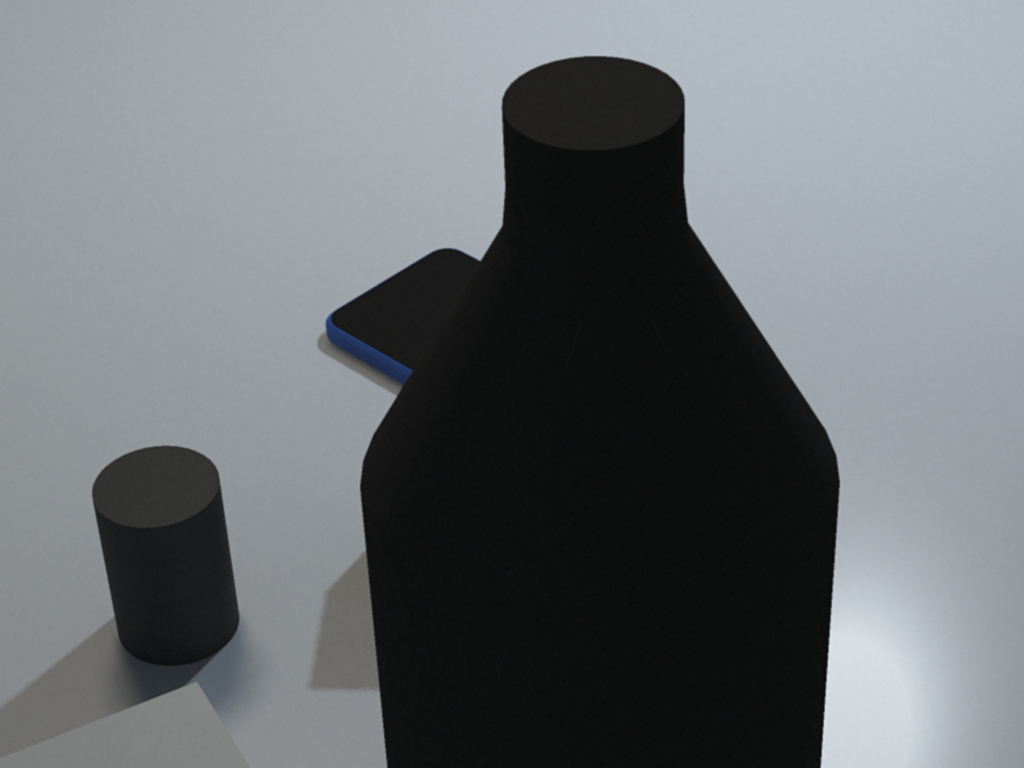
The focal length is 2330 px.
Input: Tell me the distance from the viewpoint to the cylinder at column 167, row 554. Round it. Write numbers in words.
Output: seventy centimetres
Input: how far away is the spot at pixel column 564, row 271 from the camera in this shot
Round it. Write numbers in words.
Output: thirty-eight centimetres
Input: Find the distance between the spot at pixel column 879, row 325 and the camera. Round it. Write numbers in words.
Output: eighty-five centimetres
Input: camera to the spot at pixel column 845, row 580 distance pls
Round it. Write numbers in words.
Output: seventy-four centimetres
